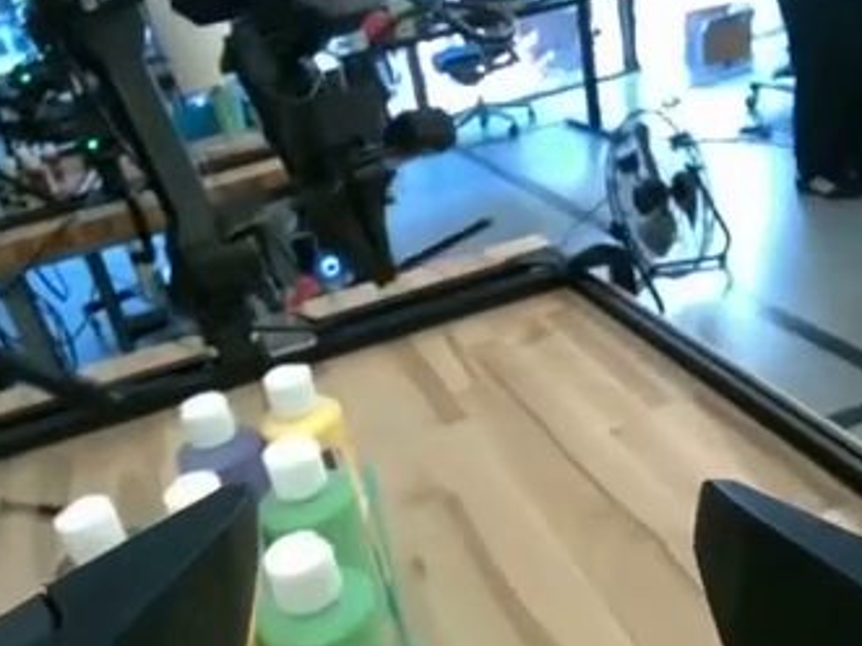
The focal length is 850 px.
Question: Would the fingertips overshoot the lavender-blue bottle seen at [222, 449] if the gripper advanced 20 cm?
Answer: No.

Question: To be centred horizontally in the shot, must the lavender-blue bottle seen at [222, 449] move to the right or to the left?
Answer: Right.

